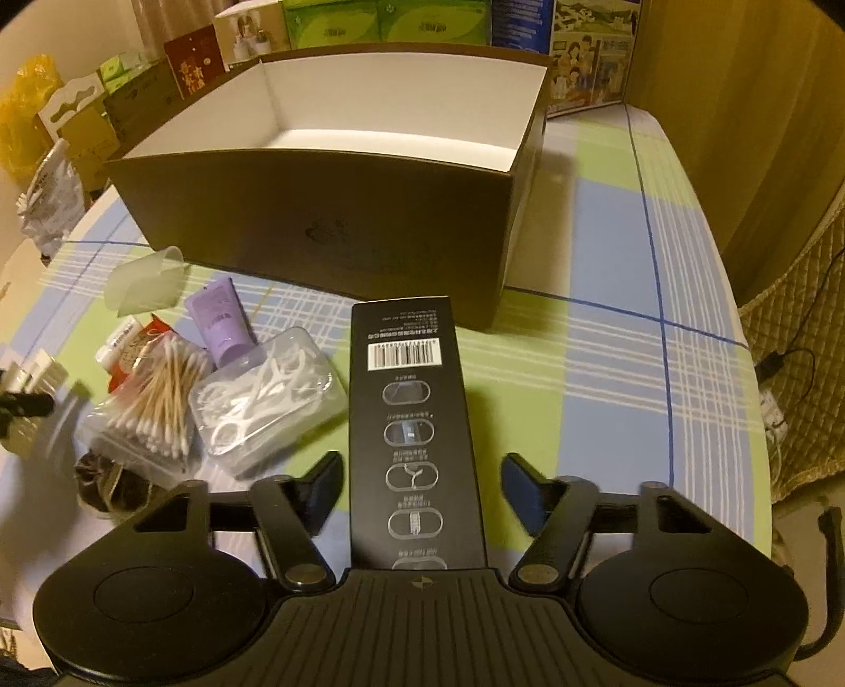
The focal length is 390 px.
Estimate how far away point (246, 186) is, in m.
0.19
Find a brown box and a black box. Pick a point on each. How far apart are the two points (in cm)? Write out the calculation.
Brown box: pixel (368, 173), depth ≈ 16.4 cm
Black box: pixel (415, 504), depth ≈ 10.4 cm
Gap in the image plane ≈ 12.7 cm
Depth gap = 16.4 - 10.4 = 6.0 cm
Straight-line distance = sqrt(gap in the image plane^2 + depth gap^2) = sqrt(12.7^2 + 6.0^2) = 14.0 cm
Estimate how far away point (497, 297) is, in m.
0.21
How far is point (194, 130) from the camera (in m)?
0.29
